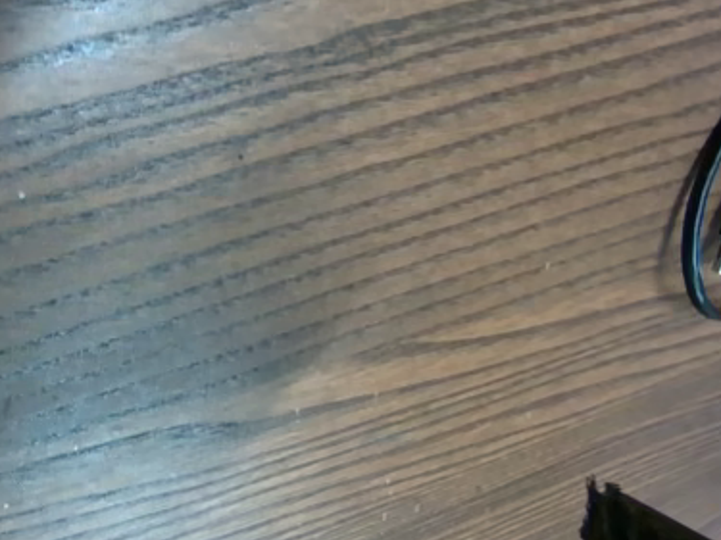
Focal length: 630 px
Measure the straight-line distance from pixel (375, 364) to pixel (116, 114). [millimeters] Close to 92 mm.
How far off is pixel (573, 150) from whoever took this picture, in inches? The camera is 6.8 in from pixel (573, 150).
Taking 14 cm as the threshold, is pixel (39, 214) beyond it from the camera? no
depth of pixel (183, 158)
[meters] 0.119 m.
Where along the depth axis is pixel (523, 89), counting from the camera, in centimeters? Around 15.7 cm.
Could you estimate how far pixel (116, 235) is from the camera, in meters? About 0.117 m from the camera.
